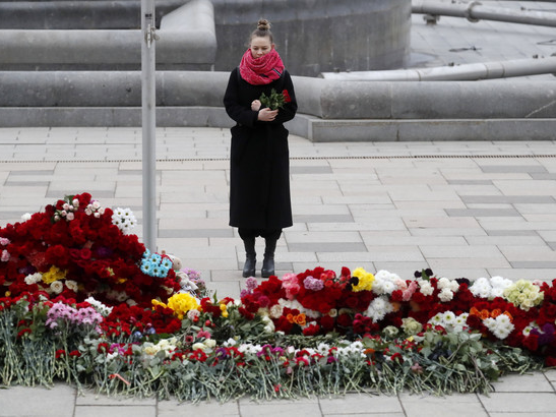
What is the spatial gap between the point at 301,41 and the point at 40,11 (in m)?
4.64

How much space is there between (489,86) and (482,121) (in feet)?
1.45

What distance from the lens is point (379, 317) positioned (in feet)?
39.8

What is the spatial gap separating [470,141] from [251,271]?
1011cm

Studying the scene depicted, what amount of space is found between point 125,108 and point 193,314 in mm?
14418

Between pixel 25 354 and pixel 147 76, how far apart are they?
9.94 ft

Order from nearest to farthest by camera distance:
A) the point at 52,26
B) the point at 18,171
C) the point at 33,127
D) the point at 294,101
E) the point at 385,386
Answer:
the point at 385,386
the point at 294,101
the point at 18,171
the point at 33,127
the point at 52,26

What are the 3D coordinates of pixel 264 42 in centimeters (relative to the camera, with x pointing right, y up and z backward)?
(-9, 108, -1443)

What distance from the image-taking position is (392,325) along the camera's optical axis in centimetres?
1220

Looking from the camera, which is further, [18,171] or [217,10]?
[217,10]

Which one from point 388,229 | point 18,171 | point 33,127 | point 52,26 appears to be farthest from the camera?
point 52,26

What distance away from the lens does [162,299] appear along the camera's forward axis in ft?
42.2

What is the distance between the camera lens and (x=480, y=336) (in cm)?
1170

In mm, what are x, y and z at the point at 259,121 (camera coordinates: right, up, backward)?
(-123, 583, -14886)

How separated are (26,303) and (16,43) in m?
16.5

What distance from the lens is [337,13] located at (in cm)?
3728

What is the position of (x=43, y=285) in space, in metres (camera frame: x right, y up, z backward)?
(-1.31, -0.43, -12.41)

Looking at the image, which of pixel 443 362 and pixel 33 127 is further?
pixel 33 127

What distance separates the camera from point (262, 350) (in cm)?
1141

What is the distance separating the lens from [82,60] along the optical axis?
28.1 metres

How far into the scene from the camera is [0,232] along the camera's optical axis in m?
12.8

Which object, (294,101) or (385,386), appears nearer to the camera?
(385,386)

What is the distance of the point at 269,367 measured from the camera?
11239 millimetres
